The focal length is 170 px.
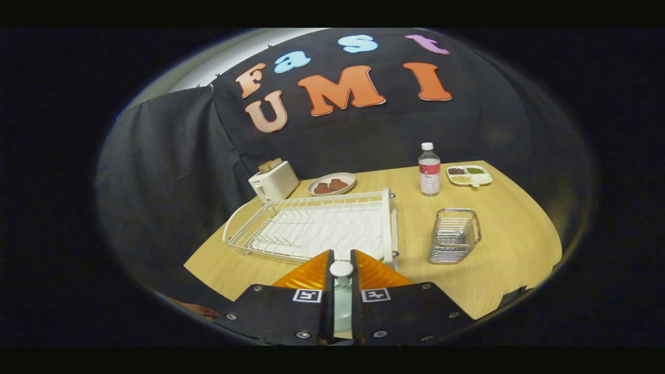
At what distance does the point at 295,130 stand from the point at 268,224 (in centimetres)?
53.5

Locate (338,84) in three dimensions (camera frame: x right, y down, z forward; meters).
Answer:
(0.005, -0.523, 0.571)

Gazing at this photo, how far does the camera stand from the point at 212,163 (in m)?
0.857

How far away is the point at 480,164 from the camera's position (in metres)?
0.520

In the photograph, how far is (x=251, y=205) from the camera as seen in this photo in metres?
0.715

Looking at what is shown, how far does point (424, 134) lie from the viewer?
60.5 cm

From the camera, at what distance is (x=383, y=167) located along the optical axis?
0.762 metres

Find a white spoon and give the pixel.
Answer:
[342,269]

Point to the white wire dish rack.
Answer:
(387, 217)

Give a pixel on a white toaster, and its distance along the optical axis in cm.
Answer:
[274,180], 61.4 cm

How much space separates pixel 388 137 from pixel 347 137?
182 mm

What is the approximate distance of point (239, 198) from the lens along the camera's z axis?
3.253 ft

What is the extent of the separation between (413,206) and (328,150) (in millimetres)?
518

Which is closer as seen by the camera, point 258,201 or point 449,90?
point 449,90

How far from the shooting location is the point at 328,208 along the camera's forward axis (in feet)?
1.715

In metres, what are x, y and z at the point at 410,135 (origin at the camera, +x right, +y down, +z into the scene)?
(0.307, -0.279, 0.629)

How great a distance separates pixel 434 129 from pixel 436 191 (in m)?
0.348

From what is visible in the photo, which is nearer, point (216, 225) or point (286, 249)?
point (286, 249)

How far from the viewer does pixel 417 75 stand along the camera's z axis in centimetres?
44.7

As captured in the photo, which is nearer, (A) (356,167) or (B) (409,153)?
(B) (409,153)

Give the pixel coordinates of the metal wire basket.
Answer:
(455, 236)

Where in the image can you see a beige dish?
[348,178]

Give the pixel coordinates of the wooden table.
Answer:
[508, 239]
